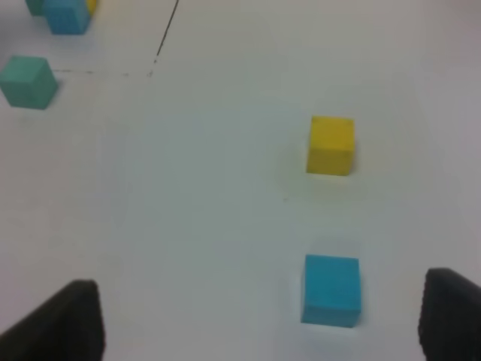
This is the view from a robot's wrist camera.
Operator: Would nudging the teal-green cube at (28, 86) leftward in the camera's view give it more room from the blue block at (331, 282)?
Robot: yes
Operator: Tapping the yellow cube at (331, 142) on its right side as the camera sees it: will that move the yellow cube at (331, 142) away from the teal-green cube at (28, 86)?
Robot: no
Operator: If you stood opposite the camera facing the lens, which side is the yellow cube at (331, 142) on, right or left?
Robot: left
Operator: If I tell the robot to shift its gripper leftward in the camera frame, will that help it reach the blue block at (331, 282)?
Robot: no
